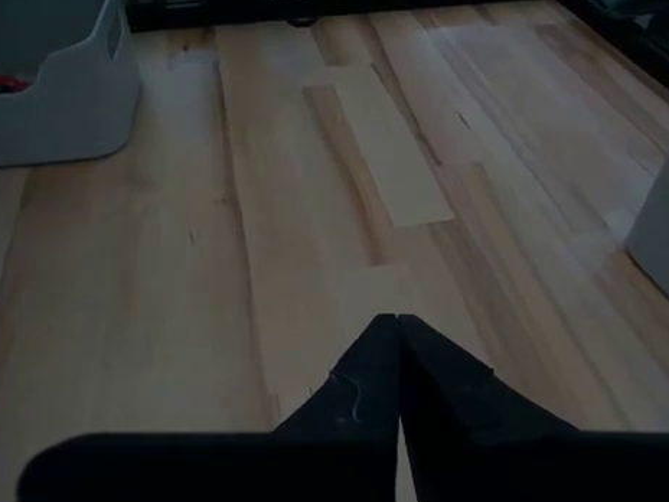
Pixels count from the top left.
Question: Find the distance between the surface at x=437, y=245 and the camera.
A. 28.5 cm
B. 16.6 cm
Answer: A. 28.5 cm

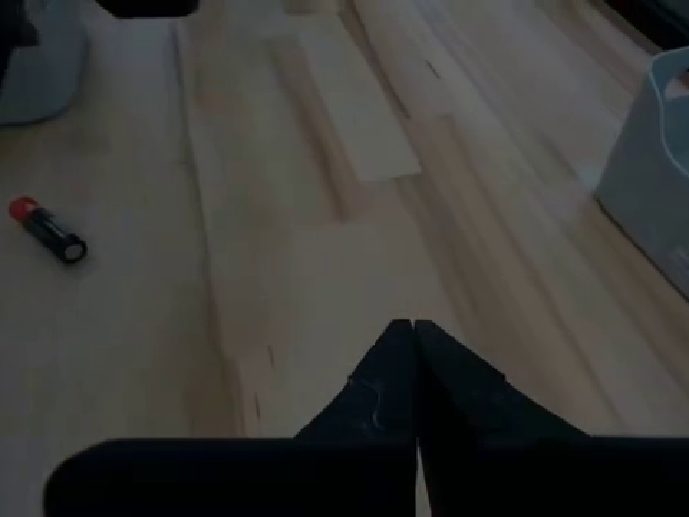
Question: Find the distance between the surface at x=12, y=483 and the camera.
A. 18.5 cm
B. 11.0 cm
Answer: A. 18.5 cm

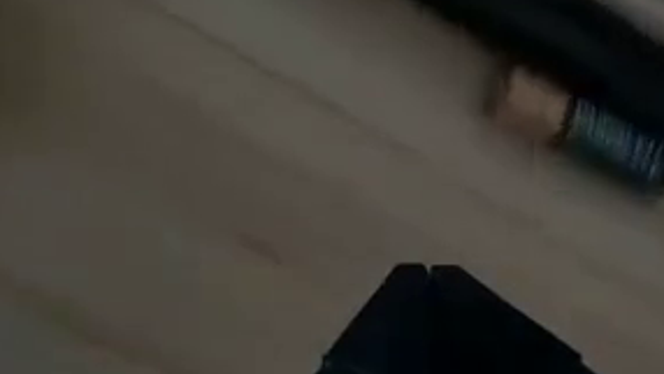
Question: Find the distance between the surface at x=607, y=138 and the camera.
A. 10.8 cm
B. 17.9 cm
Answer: B. 17.9 cm

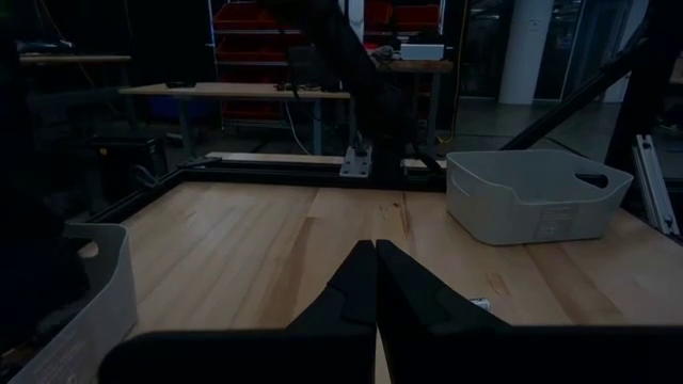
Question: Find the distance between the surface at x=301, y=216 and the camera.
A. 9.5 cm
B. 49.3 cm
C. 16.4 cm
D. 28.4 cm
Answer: B. 49.3 cm

